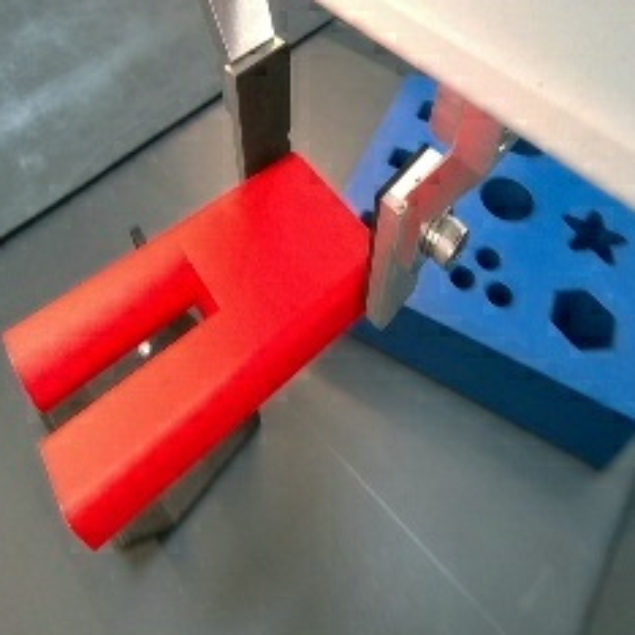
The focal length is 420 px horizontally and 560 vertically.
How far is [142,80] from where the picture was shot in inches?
18.15

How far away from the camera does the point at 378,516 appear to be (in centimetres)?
27.7

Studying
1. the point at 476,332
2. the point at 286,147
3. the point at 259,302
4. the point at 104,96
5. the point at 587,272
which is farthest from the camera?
the point at 104,96

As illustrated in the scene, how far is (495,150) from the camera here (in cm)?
10.0

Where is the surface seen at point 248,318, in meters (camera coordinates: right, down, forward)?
(-0.021, 0.000, 0.126)

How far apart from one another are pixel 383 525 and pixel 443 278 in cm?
13.5

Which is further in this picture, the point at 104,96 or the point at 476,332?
the point at 104,96

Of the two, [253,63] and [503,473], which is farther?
[503,473]

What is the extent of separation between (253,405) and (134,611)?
190 millimetres

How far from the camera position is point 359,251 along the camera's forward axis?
0.140 m

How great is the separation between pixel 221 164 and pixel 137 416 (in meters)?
0.376

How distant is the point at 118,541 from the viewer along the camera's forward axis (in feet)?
0.762

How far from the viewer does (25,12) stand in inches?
15.98

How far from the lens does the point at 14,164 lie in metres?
0.395

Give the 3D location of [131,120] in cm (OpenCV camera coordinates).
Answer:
(-20.4, -16.2, 45.3)

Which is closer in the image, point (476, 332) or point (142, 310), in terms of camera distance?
point (142, 310)

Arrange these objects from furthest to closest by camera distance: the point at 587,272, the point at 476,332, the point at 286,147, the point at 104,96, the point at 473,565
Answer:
the point at 104,96, the point at 587,272, the point at 476,332, the point at 473,565, the point at 286,147

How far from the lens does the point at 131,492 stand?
10.7cm

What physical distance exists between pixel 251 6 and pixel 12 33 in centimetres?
40.4

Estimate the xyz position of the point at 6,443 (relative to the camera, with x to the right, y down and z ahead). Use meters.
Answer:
(-0.227, 0.069, 0.298)

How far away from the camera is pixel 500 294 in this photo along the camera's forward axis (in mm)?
311

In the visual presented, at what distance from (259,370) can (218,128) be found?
0.414 m

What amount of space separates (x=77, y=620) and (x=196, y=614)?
71 millimetres
